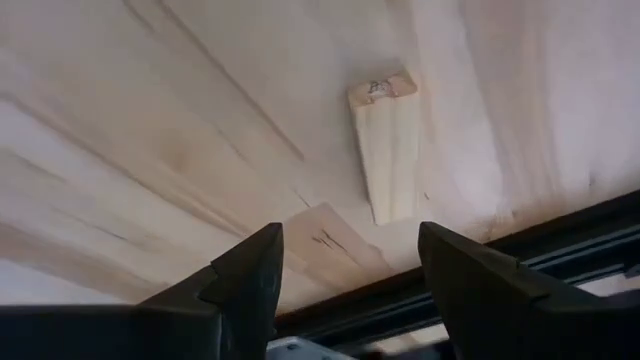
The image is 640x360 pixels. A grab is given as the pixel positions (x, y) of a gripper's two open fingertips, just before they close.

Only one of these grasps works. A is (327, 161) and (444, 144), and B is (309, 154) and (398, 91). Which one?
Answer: A

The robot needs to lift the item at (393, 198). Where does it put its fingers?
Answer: [[337, 166], [436, 144]]

